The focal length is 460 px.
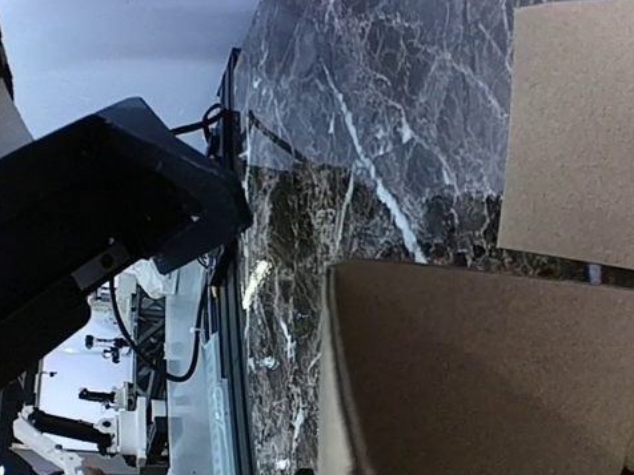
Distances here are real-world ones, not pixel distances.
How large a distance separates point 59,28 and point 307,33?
40.7 cm

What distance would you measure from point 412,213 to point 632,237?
84 mm

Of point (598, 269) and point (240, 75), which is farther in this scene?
point (240, 75)

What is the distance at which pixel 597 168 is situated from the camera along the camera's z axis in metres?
0.09

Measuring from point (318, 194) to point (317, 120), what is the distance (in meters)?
0.04

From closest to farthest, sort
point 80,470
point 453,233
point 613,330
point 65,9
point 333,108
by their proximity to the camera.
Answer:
point 613,330 → point 453,233 → point 333,108 → point 65,9 → point 80,470

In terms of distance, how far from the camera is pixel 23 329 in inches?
5.20

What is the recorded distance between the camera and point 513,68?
0.367 ft

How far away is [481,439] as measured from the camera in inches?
3.27

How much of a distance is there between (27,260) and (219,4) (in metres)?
0.48

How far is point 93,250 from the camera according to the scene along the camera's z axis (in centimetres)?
16.1

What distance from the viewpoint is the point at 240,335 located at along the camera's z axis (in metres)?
0.34

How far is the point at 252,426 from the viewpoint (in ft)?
0.95

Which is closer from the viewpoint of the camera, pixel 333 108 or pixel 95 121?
pixel 95 121

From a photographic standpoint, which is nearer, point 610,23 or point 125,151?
point 610,23

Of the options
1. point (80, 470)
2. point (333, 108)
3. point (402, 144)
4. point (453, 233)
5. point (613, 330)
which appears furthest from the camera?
point (80, 470)

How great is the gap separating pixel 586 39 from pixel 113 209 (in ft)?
0.55

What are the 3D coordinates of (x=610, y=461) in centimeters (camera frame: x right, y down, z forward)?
(6.0, 4.5, 7.2)

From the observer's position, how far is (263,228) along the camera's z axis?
0.32m

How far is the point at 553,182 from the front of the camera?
98 mm

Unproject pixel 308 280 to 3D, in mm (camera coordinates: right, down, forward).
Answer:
(-4, 22, 231)

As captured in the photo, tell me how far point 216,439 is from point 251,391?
0.357 feet

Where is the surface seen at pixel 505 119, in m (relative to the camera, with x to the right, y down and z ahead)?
(0.052, -0.033, 0.117)
